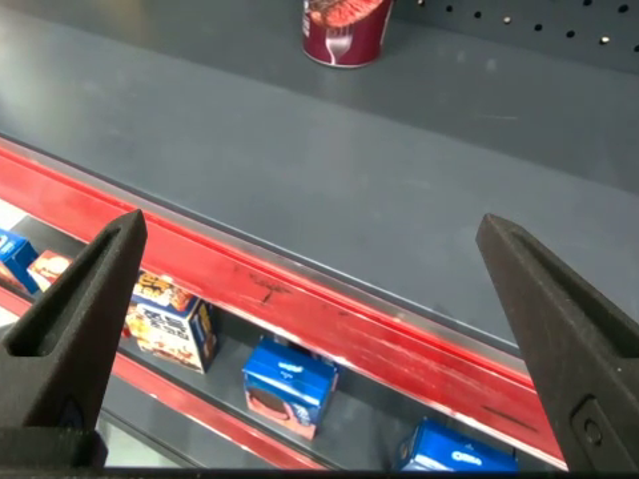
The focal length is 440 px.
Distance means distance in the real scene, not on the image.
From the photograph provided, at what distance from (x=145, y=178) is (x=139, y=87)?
10.3cm

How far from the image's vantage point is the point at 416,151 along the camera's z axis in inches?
12.73

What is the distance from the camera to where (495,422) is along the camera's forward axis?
23.6cm

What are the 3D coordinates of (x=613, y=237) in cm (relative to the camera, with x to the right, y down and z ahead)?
(18.7, -0.1, 29.3)

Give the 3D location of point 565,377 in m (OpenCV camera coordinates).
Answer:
(0.048, 0.027, 0.090)

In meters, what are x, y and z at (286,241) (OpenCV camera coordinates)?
(-0.020, 0.001, 0.262)

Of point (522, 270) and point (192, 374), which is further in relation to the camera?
point (192, 374)

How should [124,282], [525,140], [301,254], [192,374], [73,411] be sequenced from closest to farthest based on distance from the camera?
[73,411], [124,282], [301,254], [525,140], [192,374]

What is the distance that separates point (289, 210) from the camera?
0.276 metres

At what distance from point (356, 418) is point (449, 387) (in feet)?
1.124

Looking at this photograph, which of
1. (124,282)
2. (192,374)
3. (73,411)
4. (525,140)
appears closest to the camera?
(73,411)

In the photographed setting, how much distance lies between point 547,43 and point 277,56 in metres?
0.246

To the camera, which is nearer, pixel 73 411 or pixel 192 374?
pixel 73 411

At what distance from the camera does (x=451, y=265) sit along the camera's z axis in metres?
0.265

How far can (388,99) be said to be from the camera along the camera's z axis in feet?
1.170

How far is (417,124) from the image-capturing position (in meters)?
0.341

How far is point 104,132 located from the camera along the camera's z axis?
0.298 meters

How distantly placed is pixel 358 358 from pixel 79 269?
0.193 meters

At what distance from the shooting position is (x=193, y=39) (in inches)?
15.09

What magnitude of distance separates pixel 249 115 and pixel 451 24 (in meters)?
0.232

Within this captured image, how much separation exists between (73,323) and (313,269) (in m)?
0.181

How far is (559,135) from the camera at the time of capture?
1.158 feet
